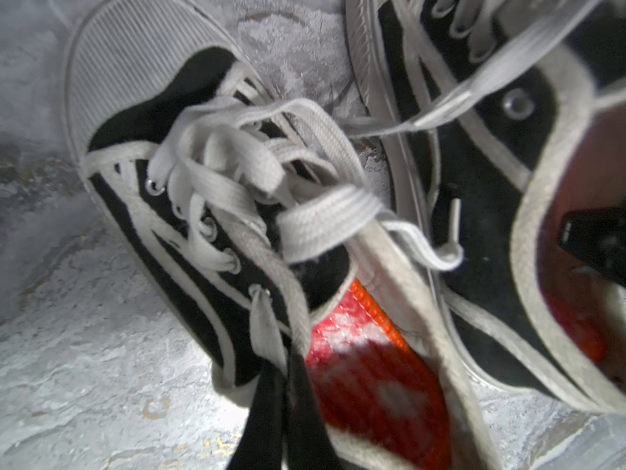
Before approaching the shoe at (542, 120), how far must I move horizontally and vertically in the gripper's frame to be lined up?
Right 8 cm; up 8 cm
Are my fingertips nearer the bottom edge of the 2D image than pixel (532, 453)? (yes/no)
No
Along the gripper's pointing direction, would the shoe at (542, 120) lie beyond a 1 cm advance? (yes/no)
Yes
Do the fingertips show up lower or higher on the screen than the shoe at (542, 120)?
Lower
